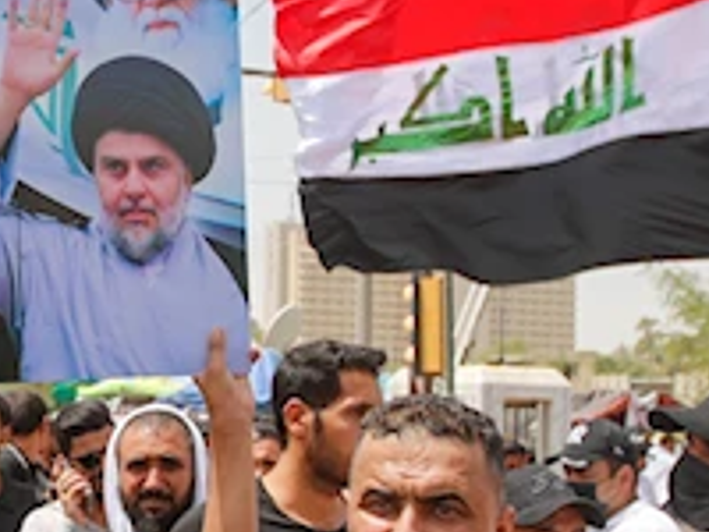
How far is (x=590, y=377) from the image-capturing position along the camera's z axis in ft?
247

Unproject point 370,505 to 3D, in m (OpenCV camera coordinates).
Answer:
(0.03, 0.43, 2.69)

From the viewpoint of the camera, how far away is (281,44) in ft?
20.6

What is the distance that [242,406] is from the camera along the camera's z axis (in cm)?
311

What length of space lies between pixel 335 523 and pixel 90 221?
1147 millimetres

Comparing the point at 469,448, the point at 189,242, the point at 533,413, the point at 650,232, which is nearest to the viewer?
the point at 469,448

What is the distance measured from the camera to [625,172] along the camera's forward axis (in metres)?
5.65

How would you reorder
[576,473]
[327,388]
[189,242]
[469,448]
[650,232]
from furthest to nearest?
[576,473] → [650,232] → [327,388] → [189,242] → [469,448]

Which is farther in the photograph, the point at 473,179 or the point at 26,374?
the point at 473,179

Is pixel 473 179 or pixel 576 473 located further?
pixel 576 473

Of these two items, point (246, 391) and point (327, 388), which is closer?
point (246, 391)

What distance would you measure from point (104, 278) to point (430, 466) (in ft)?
3.05

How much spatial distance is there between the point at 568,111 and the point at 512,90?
0.79 feet

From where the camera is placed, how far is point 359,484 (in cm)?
272

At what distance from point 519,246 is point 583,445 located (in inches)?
73.2

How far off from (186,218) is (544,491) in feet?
4.02

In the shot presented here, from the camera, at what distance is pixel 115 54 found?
129 inches

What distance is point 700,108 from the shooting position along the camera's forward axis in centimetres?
569

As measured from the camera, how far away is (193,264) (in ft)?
10.7

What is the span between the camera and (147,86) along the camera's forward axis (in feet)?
10.8

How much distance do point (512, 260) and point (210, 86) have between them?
8.31 ft

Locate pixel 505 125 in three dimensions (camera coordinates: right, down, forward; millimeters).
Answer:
(562, -526, 5865)

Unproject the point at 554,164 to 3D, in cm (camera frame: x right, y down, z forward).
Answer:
(74, -37, 579)
